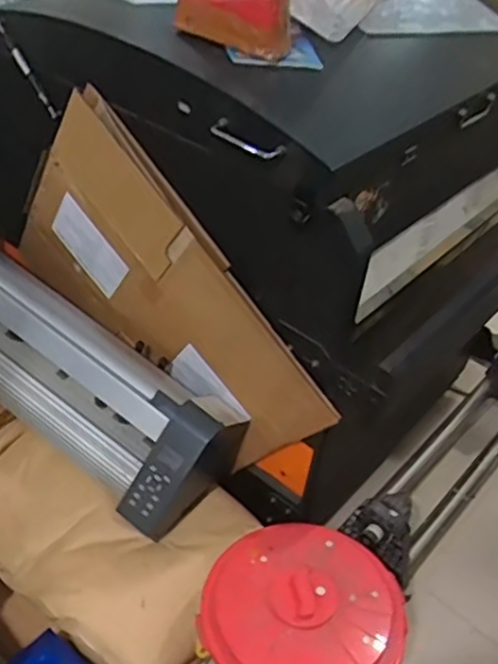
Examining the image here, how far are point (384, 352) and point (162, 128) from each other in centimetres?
75.3

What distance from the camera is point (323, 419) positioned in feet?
4.16

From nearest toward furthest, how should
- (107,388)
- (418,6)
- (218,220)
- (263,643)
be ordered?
(263,643)
(218,220)
(107,388)
(418,6)

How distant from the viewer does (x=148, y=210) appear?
1.32 m

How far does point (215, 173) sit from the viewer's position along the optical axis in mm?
1175

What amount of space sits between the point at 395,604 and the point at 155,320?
2.506 feet

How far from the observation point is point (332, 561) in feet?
4.04

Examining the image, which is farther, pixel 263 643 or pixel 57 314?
pixel 57 314

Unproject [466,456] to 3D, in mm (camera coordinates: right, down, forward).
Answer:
(672, 388, 2045)

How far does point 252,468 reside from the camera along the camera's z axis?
151.8 cm

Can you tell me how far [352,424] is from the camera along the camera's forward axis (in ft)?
4.08

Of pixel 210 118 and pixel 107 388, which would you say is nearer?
pixel 210 118

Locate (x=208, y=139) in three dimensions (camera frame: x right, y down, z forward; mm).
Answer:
(-69, -320, 1149)

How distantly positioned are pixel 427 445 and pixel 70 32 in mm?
1397

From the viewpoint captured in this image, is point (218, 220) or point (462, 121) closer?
point (218, 220)

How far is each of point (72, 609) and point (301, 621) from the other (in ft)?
1.60

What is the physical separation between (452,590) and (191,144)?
124.5 cm

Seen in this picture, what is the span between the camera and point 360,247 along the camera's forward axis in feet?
3.55

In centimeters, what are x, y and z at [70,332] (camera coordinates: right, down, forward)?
(-37.7, 0.2, 140.3)

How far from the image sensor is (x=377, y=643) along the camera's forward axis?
3.714 ft

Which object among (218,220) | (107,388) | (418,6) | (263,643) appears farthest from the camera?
(418,6)

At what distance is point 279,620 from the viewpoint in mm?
1126

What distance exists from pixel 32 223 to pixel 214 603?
39.67 inches
